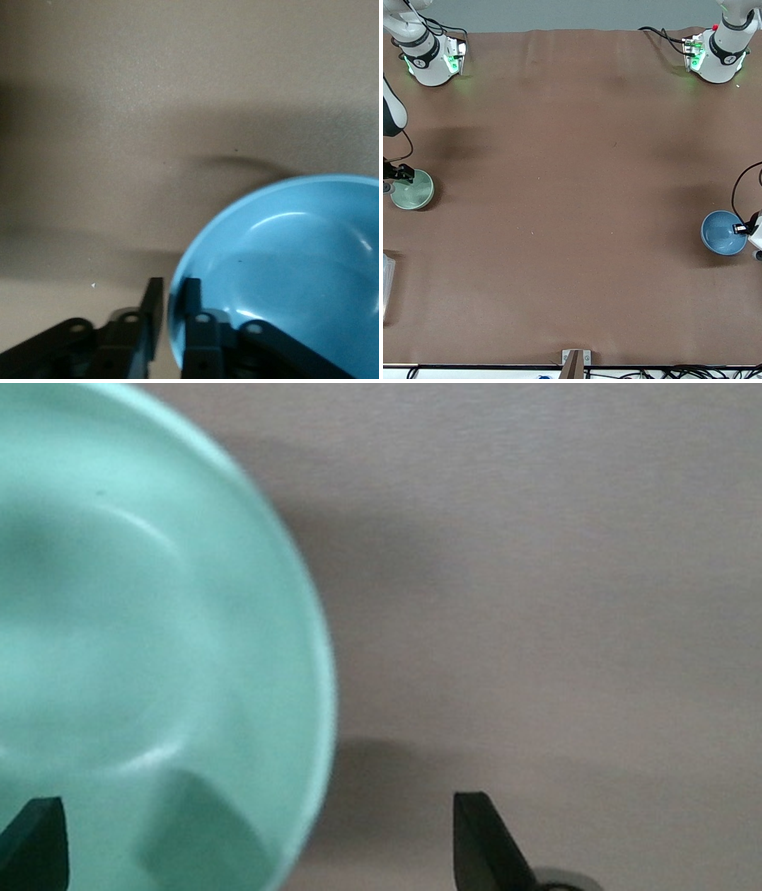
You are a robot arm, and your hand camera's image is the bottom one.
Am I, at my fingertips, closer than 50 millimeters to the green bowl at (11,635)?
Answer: No.
